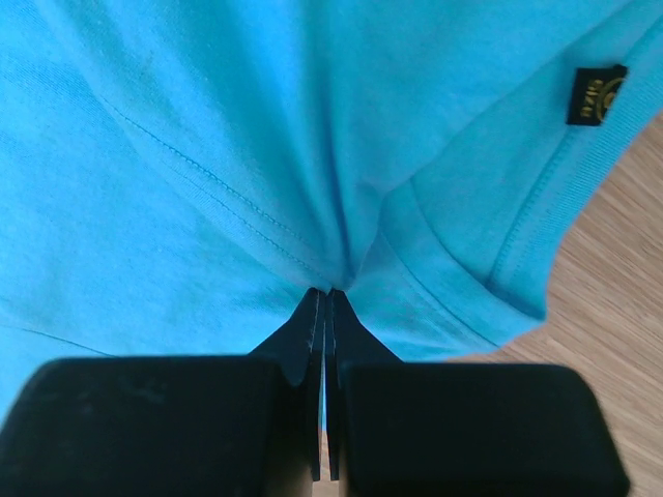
Q: I want to know how far the black size label at (597, 85) is from the camera. (Unit: centimeters) Digits only.
A: 11.7
Q: how wide would u say the black size label at (597, 85) is
(Unit: centimeters) Digits only.
A: 1.2
